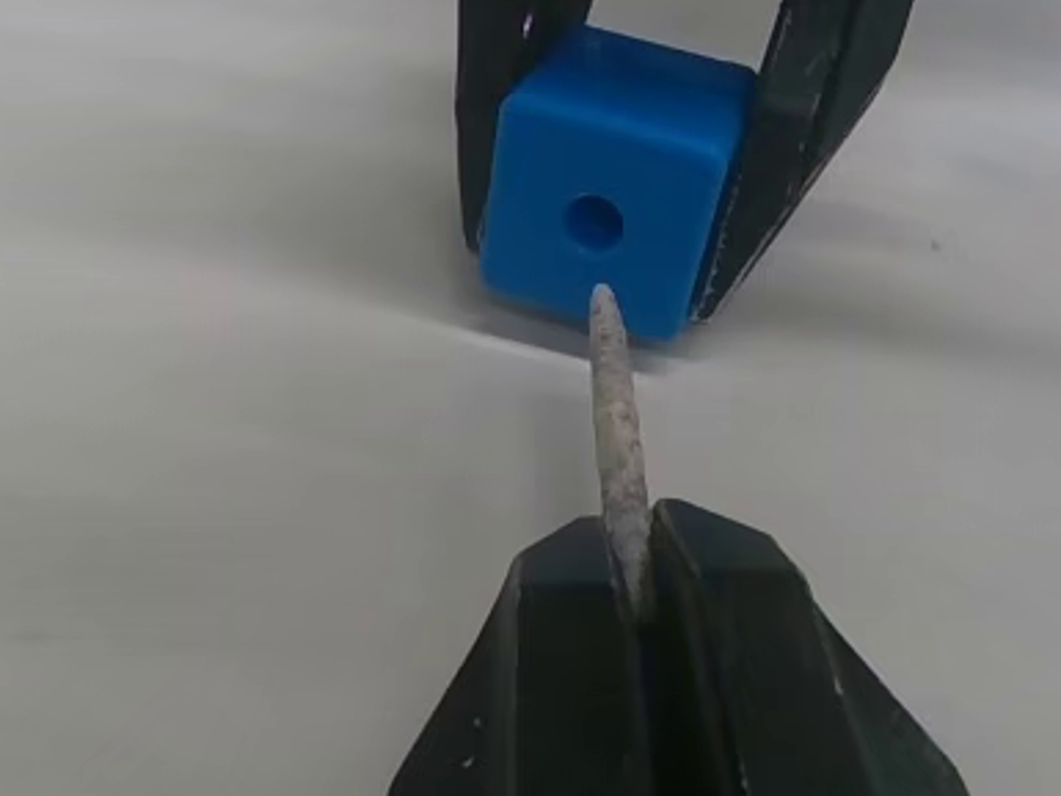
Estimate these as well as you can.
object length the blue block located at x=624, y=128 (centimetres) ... 4.0
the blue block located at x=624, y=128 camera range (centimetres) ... 12.9
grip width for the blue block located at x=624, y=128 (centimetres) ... 2.8
